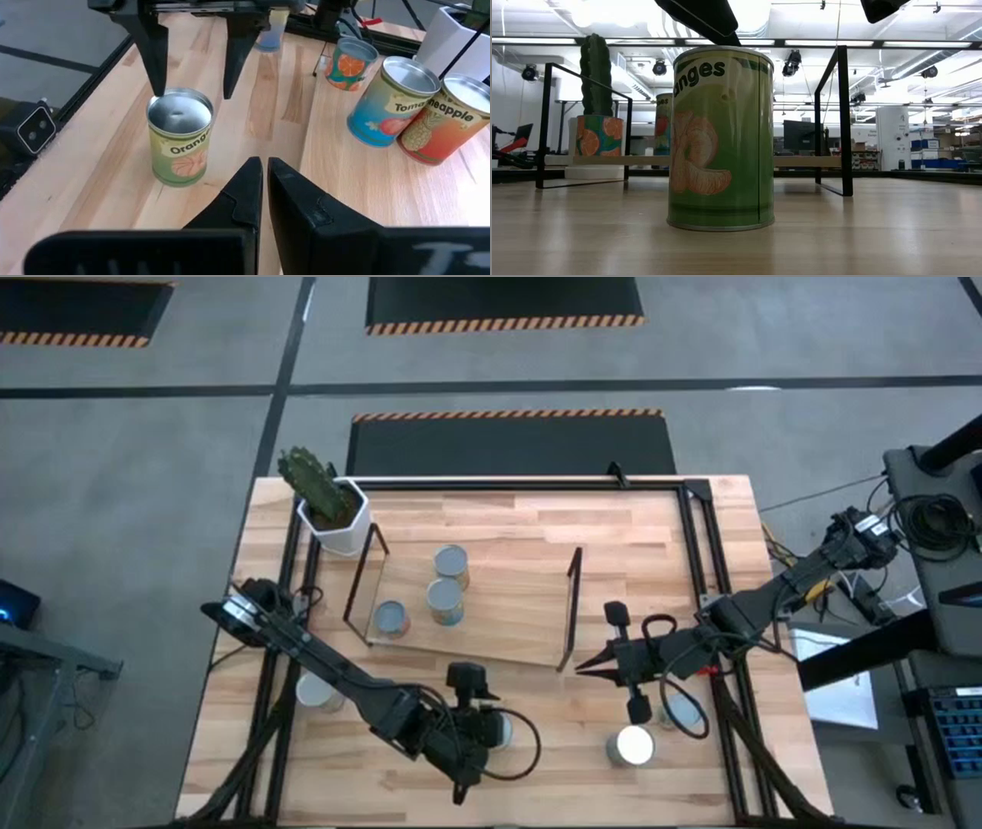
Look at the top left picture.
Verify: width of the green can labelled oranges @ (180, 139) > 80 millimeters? no
